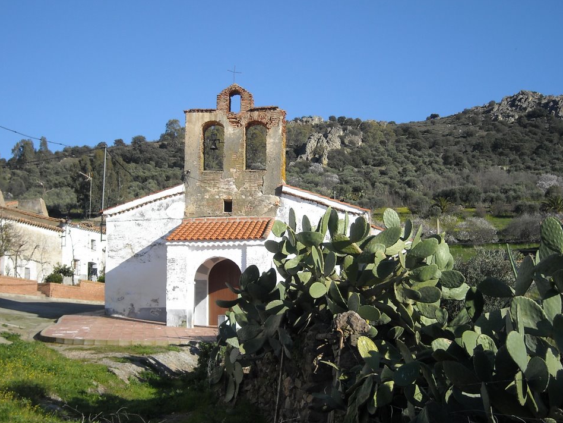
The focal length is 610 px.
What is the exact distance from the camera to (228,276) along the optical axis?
17884 millimetres

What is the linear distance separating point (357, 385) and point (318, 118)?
239 ft

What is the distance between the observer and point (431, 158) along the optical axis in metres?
55.3

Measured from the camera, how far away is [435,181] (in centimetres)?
4592

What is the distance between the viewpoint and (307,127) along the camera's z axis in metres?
69.3

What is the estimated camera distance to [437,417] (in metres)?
4.46

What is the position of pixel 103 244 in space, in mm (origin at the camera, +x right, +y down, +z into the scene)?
(-11745, 2155, 40621)

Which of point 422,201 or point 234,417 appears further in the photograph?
point 422,201

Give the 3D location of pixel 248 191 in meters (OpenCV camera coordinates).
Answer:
(-0.98, -0.60, 18.23)

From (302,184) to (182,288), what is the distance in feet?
87.4

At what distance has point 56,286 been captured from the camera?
2733 centimetres

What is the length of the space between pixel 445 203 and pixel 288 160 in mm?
19433

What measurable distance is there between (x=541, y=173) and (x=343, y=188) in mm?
16430

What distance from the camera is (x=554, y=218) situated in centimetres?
466

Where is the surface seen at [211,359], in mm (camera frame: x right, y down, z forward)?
(-1085, 2270, 9496)

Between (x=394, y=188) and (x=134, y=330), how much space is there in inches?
1221

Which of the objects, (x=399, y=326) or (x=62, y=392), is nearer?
(x=399, y=326)

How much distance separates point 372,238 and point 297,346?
1.51 metres

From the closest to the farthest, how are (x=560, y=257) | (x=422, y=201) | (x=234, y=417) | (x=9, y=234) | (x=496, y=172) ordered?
(x=560, y=257) < (x=234, y=417) < (x=9, y=234) < (x=422, y=201) < (x=496, y=172)

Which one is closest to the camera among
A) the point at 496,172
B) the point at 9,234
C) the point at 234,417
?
the point at 234,417

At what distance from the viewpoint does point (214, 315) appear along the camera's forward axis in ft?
58.2

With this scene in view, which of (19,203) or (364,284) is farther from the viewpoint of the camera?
(19,203)

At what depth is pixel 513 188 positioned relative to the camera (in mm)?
41410
